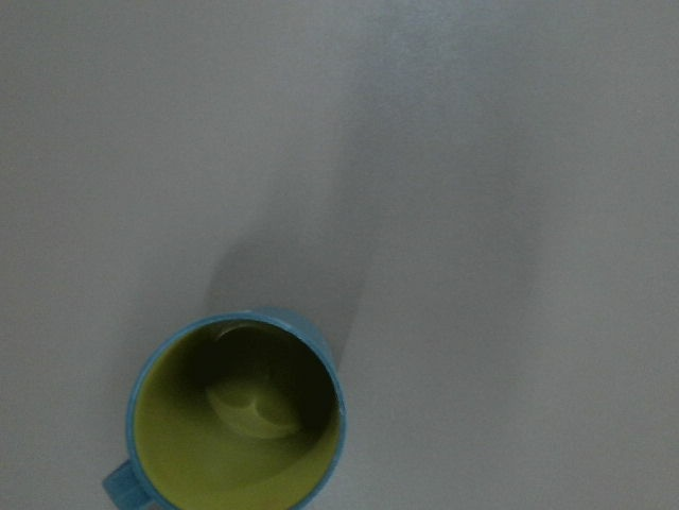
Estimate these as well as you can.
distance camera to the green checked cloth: no green checked cloth in this image
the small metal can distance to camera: not visible
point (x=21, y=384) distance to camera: 28 centimetres
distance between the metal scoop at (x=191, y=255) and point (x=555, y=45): not in this picture
